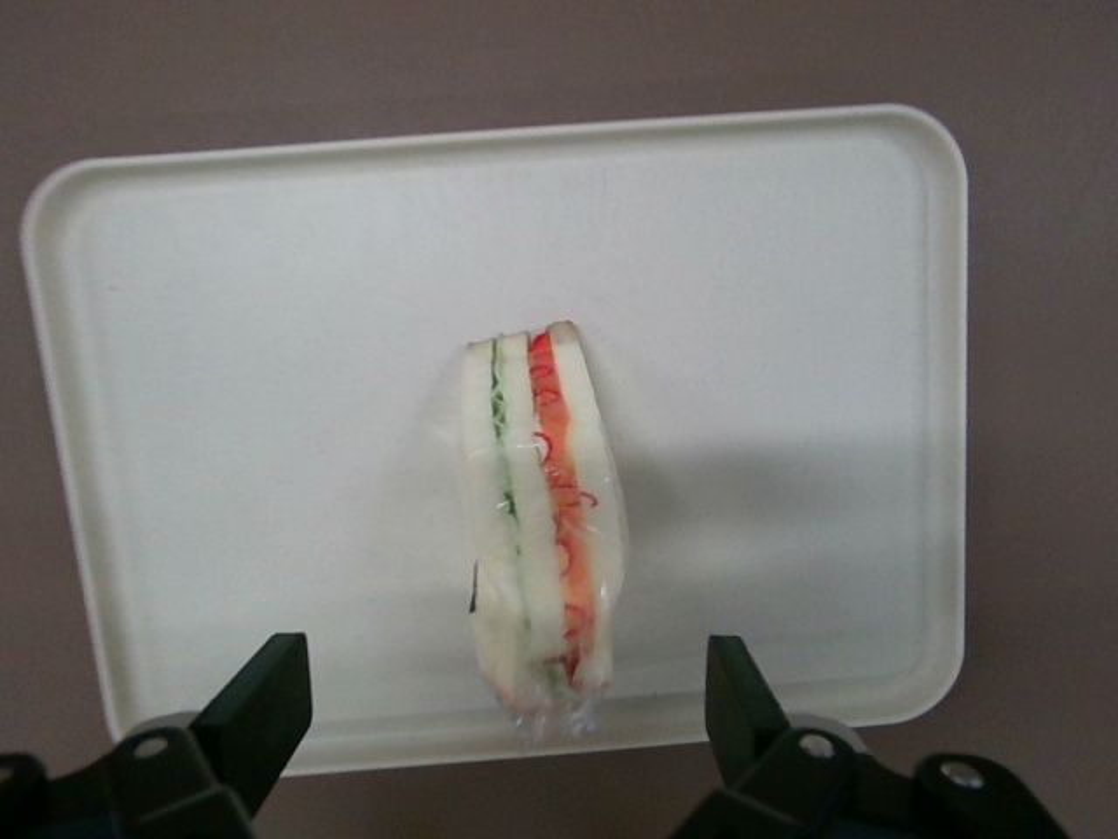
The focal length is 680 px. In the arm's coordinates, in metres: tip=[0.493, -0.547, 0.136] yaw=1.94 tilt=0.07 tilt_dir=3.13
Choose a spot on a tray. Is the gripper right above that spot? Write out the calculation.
Tray: pixel (210, 348)
Going straight down, the gripper lands at: (520, 581)
Offset right in the image ≈ -0.130 m
Offset up in the image ≈ 0.074 m
Image right, in the arm's axes = (cos(yaw), sin(yaw)) = (cos(1.94), sin(1.94)) = (-0.361, 0.933)
Image up, in the arm's axes = (-sin(yaw), cos(yaw)) = (-0.933, -0.361)
Move = offset right · image right + offset up · image up = -0.130 · (-0.361, 0.933) + 0.074 · (-0.933, -0.361) = (-0.022, -0.148) m
New position = tip + move = (0.493, -0.547) + (-0.022, -0.148) = (0.471, -0.695) m
Distance to move = √((-0.022)² + (-0.148)²) = 0.150 m
Lined up (within 0.02 m)? 0.150 ≥ 0.02, so no
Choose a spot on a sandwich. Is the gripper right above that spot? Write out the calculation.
Sandwich: pixel (531, 525)
Going straight down, the gripper lands at: (520, 581)
Offset right in the image ≈ 0.004 m
Offset up in the image ≈ 0.016 m
Image right, in the arm's axes = (cos(yaw), sin(yaw)) = (cos(1.94), sin(1.94)) = (-0.361, 0.933)
Image up, in the arm's axes = (-sin(yaw), cos(yaw)) = (-0.933, -0.361)
Move = offset right · image right + offset up · image up = 0.004 · (-0.361, 0.933) + 0.016 · (-0.933, -0.361) = (-0.016, -0.002) m
New position = tip + move = (0.493, -0.547) + (-0.016, -0.002) = (0.477, -0.549) m
Distance to move = √((-0.016)² + (-0.002)²) = 0.016 m
Lined up (within 0.02 m)? 0.016 < 0.02, so yes
